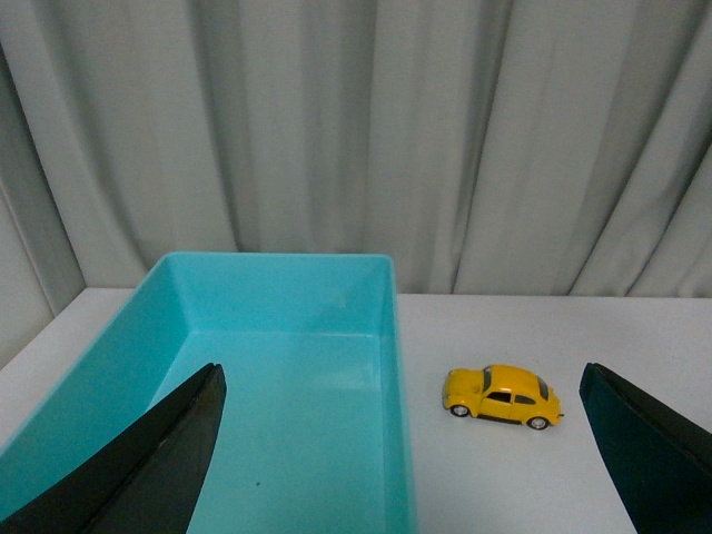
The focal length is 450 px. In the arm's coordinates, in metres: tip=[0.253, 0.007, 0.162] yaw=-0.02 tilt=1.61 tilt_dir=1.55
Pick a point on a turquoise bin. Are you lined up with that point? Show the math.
Turquoise bin: pixel (300, 327)
Where the gripper would land if it went straight down: below the image
Error right in the image ≈ -0.063 m
Error up in the image ≈ 0.337 m
Image right, in the arm's axes = (cos(yaw), sin(yaw)) = (cos(-0.02), sin(-0.02)) = (1.000, -0.020)
Image up, in the arm's axes = (-sin(yaw), cos(yaw)) = (0.020, 1.000)
Move = error right × image right + error up × image up = -0.063 × (1.000, -0.020) + 0.337 × (0.020, 1.000) = (-0.056, 0.338) m
Goal = tip + move = (0.253, 0.007) + (-0.056, 0.338) = (0.197, 0.345) m
Distance to move = √((-0.056)² + 0.338²) = 0.343 m
Lined up (within 0.02 m)? 0.343 ≥ 0.02, so no
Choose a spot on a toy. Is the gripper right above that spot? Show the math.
Toy: pixel (507, 394)
Where the gripper would land if it went straight down: below the image
Error right in the image ≈ 0.132 m
Error up in the image ≈ 0.216 m
Image right, in the arm's axes = (cos(yaw), sin(yaw)) = (cos(-0.02), sin(-0.02)) = (1.000, -0.020)
Image up, in the arm's axes = (-sin(yaw), cos(yaw)) = (0.020, 1.000)
Move = error right × image right + error up × image up = 0.132 × (1.000, -0.020) + 0.216 × (0.020, 1.000) = (0.136, 0.213) m
Goal = tip + move = (0.253, 0.007) + (0.136, 0.213) = (0.389, 0.220) m
Distance to move = √(0.136² + 0.213²) = 0.253 m
Lined up (within 0.02 m)? 0.253 ≥ 0.02, so no
